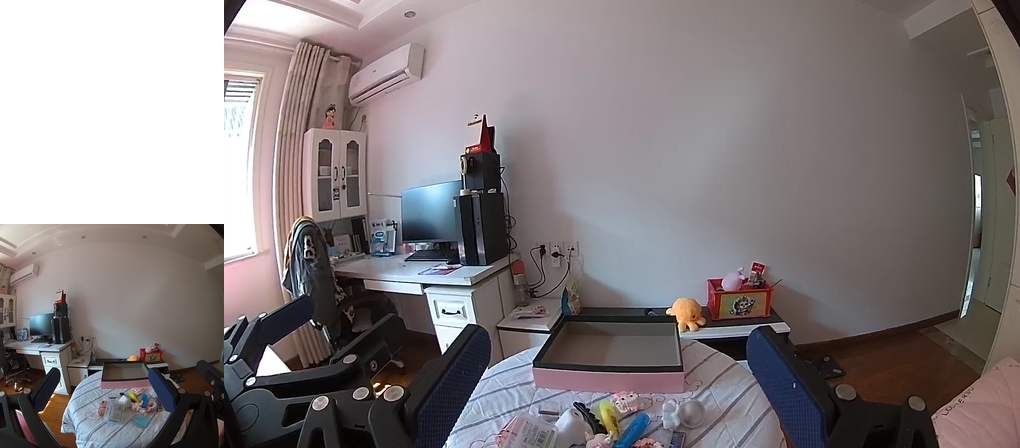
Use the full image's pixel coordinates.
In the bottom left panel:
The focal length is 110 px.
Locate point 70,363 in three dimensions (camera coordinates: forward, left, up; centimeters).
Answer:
(141.0, 58.7, -39.6)

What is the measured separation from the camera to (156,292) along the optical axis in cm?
157.8

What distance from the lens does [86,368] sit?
133.3cm

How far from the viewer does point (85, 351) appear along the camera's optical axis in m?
1.669

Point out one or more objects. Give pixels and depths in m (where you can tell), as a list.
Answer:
- white desk (37,347): 1.170 m
- office chair (7,362)

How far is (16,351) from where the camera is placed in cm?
112.1

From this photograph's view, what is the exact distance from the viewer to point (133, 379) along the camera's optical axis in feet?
1.616

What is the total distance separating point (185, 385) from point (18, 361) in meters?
2.760

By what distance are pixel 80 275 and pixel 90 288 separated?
31.2cm

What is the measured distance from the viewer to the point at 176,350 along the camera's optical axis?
5.646ft

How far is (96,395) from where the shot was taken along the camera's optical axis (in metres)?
0.438

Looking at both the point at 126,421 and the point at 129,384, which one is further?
the point at 129,384

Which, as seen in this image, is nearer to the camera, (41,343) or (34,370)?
(41,343)

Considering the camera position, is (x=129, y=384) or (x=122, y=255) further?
(x=122, y=255)

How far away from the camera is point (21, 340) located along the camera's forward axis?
1553 mm

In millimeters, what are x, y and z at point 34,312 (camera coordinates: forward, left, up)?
(1581, 1446, 449)

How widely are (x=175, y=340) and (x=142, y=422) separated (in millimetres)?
1778

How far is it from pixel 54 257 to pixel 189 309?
9.223 ft
